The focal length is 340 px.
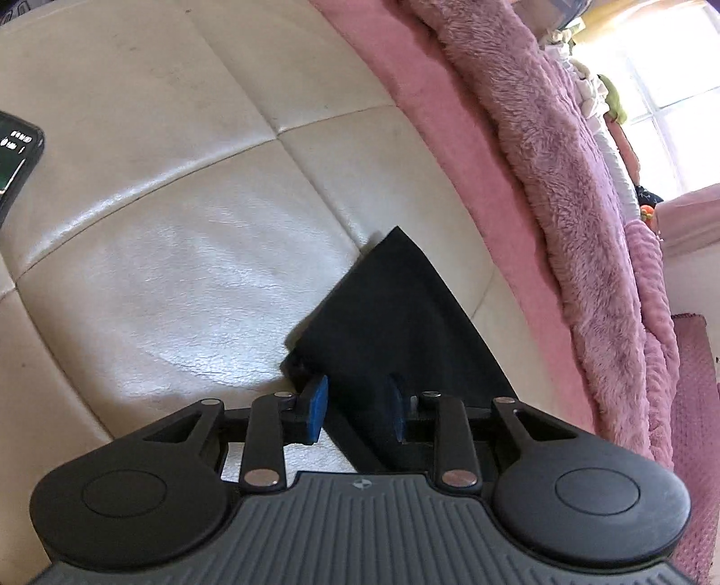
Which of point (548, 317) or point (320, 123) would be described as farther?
point (548, 317)

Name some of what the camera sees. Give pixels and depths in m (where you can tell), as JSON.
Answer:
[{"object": "cushion", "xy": [179, 234], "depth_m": 0.145}, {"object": "pants", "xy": [386, 306]}, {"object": "dark phone", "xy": [16, 157]}]

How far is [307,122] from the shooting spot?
0.693ft

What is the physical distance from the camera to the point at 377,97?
0.27m

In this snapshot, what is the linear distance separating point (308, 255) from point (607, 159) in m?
2.08

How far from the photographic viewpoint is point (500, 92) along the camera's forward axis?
280mm

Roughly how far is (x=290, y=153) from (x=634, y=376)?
59.6cm

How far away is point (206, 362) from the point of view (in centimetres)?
14.1

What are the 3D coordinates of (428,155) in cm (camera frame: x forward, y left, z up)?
(30.2, -6.7, 14.7)

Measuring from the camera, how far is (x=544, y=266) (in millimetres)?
377

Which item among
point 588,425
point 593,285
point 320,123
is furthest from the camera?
point 588,425

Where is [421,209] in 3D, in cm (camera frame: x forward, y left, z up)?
(27.4, -5.2, 8.1)

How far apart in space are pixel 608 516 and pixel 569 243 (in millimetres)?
386

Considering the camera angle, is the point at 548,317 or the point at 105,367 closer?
the point at 105,367

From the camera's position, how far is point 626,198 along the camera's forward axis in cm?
149.2

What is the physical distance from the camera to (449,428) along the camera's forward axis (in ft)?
0.27

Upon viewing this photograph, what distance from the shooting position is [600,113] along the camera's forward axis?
1.30 meters

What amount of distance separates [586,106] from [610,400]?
1702 millimetres
